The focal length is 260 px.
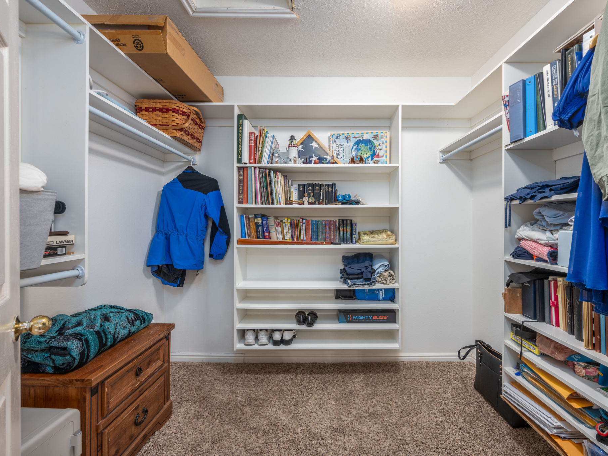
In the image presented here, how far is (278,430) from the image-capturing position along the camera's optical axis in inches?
59.4

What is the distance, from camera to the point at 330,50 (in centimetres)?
193

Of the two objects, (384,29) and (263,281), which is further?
(263,281)

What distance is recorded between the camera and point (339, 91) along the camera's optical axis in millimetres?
2255

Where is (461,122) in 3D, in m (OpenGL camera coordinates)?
(1.39, 0.92, -2.20)

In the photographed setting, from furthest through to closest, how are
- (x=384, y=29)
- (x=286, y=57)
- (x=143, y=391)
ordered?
1. (x=286, y=57)
2. (x=384, y=29)
3. (x=143, y=391)

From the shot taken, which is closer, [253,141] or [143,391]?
[143,391]

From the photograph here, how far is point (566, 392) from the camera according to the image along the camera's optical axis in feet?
3.53

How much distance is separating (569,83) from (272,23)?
1.63m

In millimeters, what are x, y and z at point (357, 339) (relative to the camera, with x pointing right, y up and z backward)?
(426, -876, -2010)

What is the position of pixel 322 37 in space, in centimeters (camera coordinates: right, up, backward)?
(14, 133, -181)

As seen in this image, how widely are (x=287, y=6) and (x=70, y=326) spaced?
209 cm

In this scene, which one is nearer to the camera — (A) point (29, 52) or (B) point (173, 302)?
(A) point (29, 52)

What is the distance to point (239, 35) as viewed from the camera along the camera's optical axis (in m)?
1.80

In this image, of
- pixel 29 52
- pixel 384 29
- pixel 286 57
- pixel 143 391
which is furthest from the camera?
pixel 286 57

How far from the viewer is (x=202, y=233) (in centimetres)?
210

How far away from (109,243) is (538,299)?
8.38 ft

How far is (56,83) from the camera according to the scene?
111 centimetres

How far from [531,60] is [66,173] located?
2342mm

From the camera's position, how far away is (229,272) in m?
2.31

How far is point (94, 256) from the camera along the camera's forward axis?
1666 millimetres

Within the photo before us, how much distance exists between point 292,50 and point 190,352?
2.63 meters

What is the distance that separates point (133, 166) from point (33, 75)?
0.88 m
